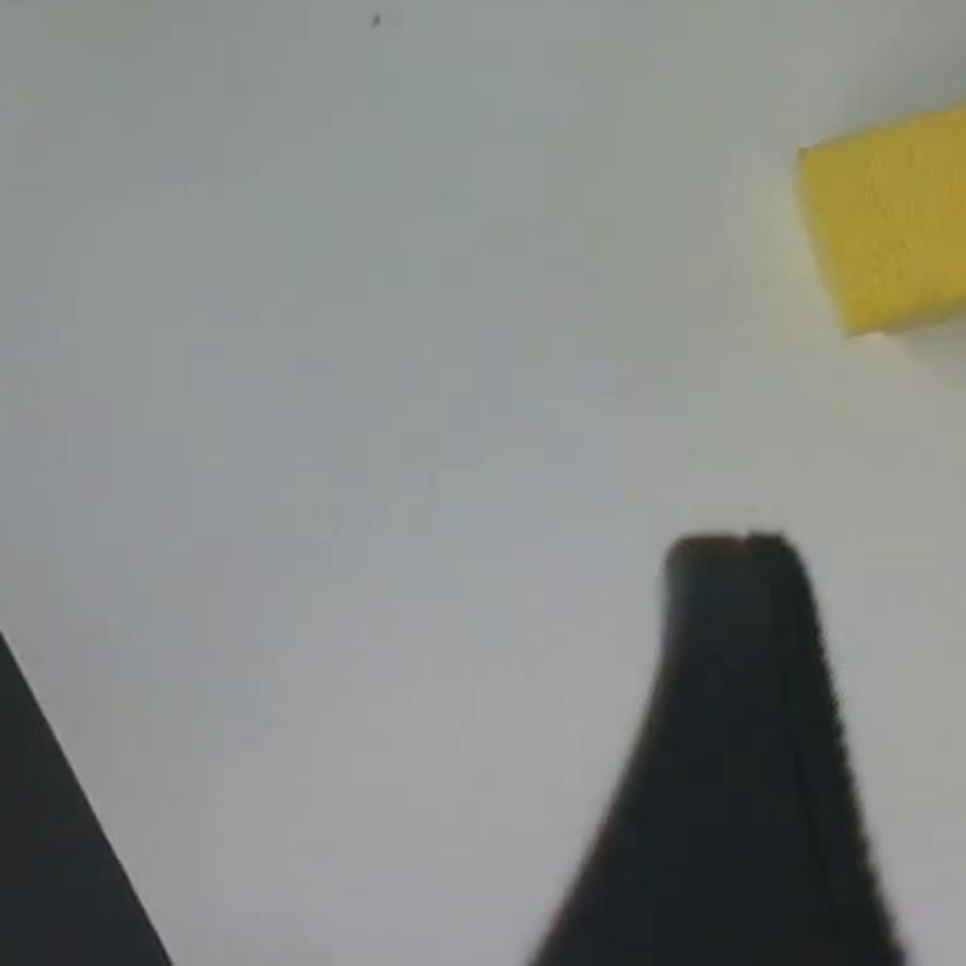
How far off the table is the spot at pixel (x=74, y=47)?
0.0 inches
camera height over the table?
16.1 inches
